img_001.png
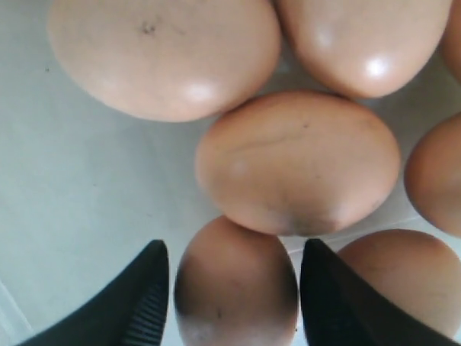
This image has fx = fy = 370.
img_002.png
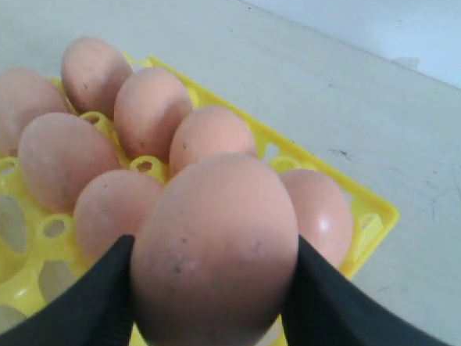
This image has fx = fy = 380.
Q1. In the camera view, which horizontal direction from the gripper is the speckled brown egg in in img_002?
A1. left

